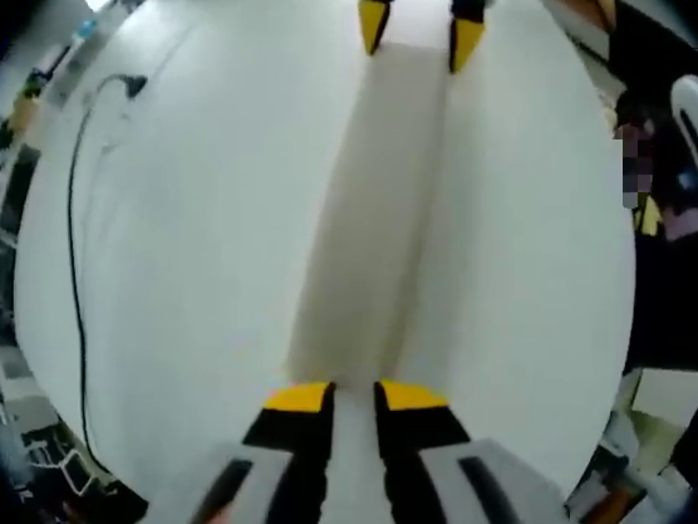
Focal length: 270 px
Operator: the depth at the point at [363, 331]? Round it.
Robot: 12 cm
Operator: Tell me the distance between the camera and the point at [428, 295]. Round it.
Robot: 15 cm
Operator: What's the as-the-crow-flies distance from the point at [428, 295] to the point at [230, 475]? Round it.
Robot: 14 cm
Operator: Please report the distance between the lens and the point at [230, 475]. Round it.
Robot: 4 cm
